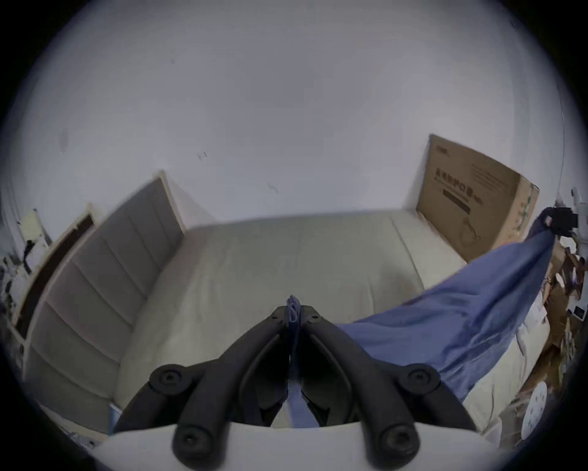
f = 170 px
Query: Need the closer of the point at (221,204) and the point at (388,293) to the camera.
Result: The point at (388,293).
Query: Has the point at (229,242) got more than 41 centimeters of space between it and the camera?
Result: Yes.
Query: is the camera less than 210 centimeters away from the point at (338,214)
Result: Yes.
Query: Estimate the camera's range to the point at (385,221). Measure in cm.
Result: About 86.4 centimeters.
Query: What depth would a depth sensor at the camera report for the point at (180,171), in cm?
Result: About 74.9 centimeters.
